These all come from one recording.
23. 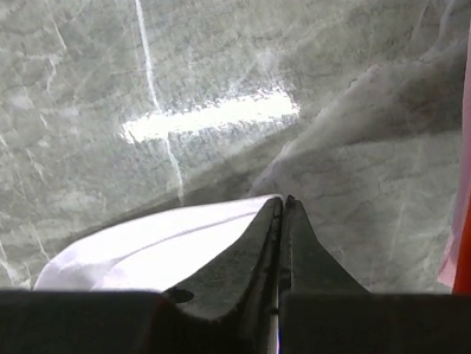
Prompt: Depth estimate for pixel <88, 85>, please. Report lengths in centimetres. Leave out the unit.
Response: 17.8

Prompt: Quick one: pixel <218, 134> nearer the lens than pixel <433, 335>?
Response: no

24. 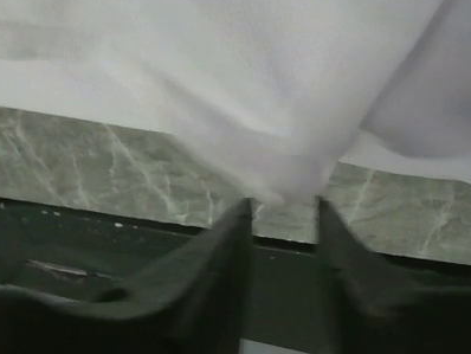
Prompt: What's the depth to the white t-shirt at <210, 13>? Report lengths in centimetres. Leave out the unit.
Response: 16.4

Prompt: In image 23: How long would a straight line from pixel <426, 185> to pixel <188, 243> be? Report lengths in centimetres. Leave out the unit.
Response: 10.5

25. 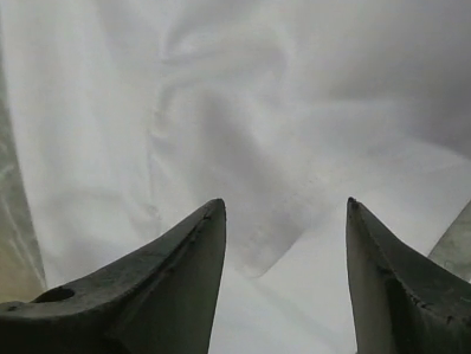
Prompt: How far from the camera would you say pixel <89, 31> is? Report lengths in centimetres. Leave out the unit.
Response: 21.3

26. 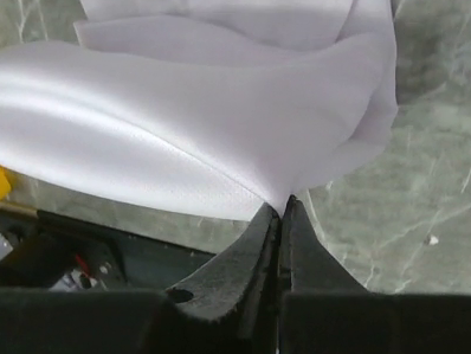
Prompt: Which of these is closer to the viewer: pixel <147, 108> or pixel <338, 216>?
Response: pixel <147, 108>

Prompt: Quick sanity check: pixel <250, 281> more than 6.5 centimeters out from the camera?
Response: yes

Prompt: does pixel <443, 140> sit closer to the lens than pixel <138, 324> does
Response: no

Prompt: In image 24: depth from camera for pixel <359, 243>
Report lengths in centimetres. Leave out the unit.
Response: 10.3

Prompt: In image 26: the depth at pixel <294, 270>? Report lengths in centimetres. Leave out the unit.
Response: 8.9

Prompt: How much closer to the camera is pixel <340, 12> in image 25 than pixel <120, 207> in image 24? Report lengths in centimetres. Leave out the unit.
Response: 14.2

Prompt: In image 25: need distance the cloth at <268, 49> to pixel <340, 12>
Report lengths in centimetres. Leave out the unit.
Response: 3.3

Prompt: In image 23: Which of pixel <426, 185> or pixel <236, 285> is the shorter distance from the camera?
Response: pixel <236, 285>

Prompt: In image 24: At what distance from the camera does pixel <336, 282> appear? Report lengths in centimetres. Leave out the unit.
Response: 8.4

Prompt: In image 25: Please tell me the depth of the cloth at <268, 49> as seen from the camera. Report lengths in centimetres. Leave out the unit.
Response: 17.5

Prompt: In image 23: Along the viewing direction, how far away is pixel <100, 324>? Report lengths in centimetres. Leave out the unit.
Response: 3.5

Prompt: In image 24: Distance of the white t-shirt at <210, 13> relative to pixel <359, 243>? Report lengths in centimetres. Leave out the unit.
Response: 10.2

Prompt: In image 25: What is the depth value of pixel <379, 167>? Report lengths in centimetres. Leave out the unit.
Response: 18.3

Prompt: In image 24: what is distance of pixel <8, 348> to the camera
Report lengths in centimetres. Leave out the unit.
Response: 3.7

